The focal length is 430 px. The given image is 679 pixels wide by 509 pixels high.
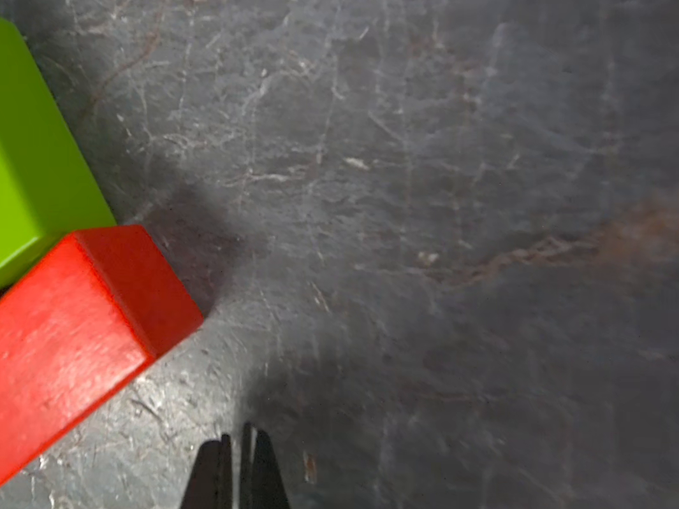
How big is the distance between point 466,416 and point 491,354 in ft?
0.05

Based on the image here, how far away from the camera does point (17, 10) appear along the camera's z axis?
0.320ft

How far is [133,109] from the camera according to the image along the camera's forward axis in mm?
100

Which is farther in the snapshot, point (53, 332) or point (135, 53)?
point (135, 53)

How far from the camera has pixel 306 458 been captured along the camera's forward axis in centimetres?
10.8

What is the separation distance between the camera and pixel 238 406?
0.11 meters

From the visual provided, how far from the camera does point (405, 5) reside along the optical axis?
98mm

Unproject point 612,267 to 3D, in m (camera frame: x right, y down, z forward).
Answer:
(0.051, 0.002, 0.103)

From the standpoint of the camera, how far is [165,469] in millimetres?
109

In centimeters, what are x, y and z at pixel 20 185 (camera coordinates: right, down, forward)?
(-6.4, -1.3, 7.3)

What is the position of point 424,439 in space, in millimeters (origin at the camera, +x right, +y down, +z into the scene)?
(17, 38, 107)

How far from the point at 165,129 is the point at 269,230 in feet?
0.12

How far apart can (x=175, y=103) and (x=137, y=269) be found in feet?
0.14

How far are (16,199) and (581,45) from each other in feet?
0.38

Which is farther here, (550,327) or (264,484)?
(550,327)

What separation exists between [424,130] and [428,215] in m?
0.02

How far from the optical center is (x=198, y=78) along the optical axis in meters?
0.10

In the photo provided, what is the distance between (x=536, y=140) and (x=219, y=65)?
7.0 centimetres

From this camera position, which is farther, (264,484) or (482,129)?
(482,129)

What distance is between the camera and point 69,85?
0.326 feet

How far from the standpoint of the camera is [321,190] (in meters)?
0.10
